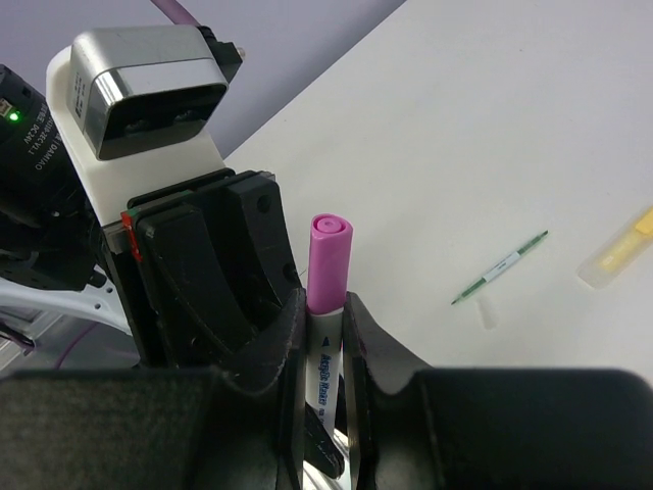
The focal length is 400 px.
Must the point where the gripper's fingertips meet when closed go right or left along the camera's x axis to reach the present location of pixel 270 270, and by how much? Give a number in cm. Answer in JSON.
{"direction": "left", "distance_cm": 2.4}

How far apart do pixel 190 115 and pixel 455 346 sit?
1.218ft

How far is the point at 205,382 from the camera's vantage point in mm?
39

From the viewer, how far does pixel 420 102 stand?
2.005 ft

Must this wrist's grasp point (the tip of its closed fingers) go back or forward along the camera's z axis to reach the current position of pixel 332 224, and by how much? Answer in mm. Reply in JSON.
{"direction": "back", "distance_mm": 35}

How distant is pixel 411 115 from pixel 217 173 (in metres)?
0.489

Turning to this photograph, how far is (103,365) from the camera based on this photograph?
0.560 m

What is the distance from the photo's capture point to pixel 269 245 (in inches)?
6.78

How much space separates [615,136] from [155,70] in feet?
1.810

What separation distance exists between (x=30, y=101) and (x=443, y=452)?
21.1cm

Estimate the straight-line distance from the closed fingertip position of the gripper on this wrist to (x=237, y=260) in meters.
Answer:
0.051

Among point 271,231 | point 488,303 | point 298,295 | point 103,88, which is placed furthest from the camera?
point 488,303

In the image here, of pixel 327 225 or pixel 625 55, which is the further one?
pixel 625 55

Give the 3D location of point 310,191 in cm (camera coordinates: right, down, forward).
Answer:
(-3.0, -8.6, 59.2)

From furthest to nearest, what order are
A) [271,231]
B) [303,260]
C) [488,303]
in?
[303,260] > [488,303] > [271,231]

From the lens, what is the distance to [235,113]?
69.5 centimetres

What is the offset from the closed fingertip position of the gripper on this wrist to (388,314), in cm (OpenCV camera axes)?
(6.9, 5.7, 31.8)

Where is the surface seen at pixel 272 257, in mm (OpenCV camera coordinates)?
(-25, 4, 173)

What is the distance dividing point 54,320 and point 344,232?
0.689 meters

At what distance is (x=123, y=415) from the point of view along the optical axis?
3.2 centimetres

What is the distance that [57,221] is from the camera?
0.203 metres

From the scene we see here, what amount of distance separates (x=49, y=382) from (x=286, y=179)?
23.58 inches

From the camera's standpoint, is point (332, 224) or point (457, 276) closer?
point (332, 224)

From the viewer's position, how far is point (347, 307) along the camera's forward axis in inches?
4.99

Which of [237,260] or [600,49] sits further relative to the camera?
[600,49]

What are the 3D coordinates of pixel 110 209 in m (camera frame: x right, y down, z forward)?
(-0.083, -0.015, 0.150)

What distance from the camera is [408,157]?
56.7 cm
